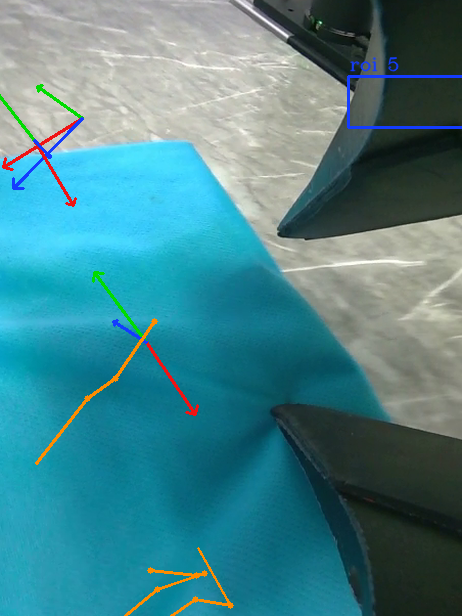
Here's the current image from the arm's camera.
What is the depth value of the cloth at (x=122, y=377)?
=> 5.6 inches
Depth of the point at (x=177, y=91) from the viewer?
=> 11.6 inches
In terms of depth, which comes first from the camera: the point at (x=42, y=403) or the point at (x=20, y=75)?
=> the point at (x=42, y=403)
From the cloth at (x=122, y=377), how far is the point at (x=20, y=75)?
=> 10.0 inches
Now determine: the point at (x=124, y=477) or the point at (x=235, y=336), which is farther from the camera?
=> the point at (x=235, y=336)
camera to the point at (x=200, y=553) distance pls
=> 4.6 inches
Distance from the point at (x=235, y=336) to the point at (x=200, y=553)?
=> 2.9 inches
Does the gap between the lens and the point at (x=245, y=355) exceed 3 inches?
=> yes
